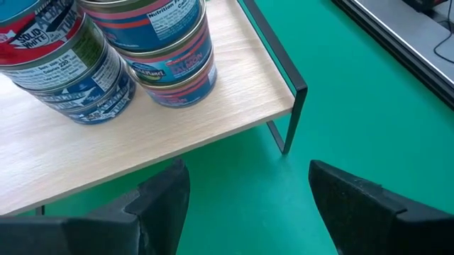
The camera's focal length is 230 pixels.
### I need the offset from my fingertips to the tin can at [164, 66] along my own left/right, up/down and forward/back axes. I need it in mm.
64 millimetres left, 38 millimetres up and 95 millimetres forward in the hand's frame.

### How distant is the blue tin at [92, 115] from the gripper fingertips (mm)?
The gap is 196 millimetres.

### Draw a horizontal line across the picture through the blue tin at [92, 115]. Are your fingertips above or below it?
In the picture, the fingertips are below the blue tin at [92, 115].

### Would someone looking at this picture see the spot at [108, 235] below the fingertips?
Yes.

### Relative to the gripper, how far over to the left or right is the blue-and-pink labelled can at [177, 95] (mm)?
62 millimetres left, approximately.

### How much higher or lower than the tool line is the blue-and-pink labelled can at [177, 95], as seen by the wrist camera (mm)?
Offset is 7 millimetres up.

